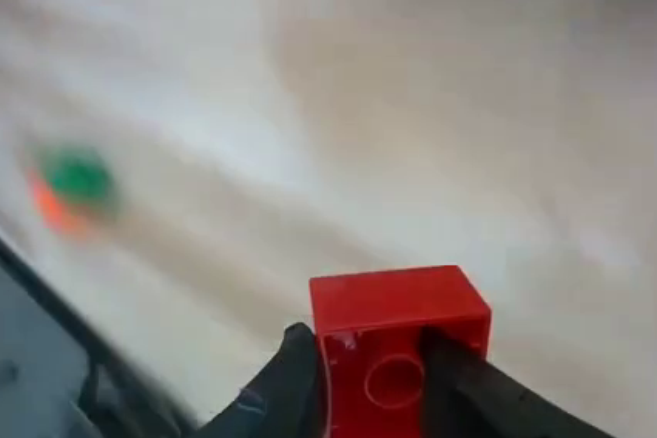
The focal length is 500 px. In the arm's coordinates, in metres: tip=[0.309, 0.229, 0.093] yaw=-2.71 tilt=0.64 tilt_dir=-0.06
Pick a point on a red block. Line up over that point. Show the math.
Red block: at (375, 307)
Spot straight below the gripper: (378, 352)
Offset right in the picture ≈ 0.005 m
Offset up in the picture ≈ 0.012 m
Picture right, in the arm's axes = (cos(yaw), sin(yaw)) = (cos(-2.71), sin(-2.71)) = (-0.908, -0.418)
Picture up, in the arm's axes = (-sin(yaw), cos(yaw)) = (0.418, -0.908)
Move = offset right × picture right + offset up × picture up = 0.005 × (-0.908, -0.418) + 0.012 × (0.418, -0.908) = (0.000, -0.013) m
New position = tip + move = (0.309, 0.229) + (0.000, -0.013) = (0.309, 0.216) m
Distance to move = √(0.000² + (-0.013)²) = 0.013 m
Lined up before moving (within 0.02 m)? 0.013 < 0.02, so yes
